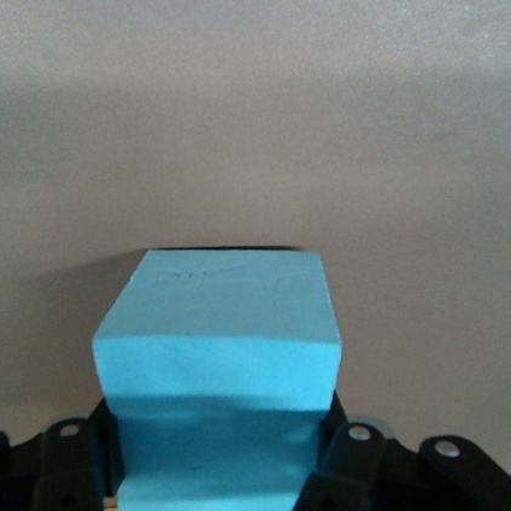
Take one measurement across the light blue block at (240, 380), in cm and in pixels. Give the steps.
Physical size: about 5.9 cm
Edge pixels: (100, 380), (335, 380)
Size in pixels = 335 - 100 = 235 px
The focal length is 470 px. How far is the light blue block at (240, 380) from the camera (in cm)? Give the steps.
Distance from the camera = focal length * physical size / size in pixels = 470 * 5.9 / 235 = 11.8 cm
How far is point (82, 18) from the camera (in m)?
0.143
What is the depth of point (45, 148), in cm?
15.4
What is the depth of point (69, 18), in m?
0.142
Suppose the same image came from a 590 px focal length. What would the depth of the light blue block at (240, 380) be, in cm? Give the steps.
Distance from the camera = focal length * physical size / size in pixels = 590 * 5.9 / 235 = 14.8 cm
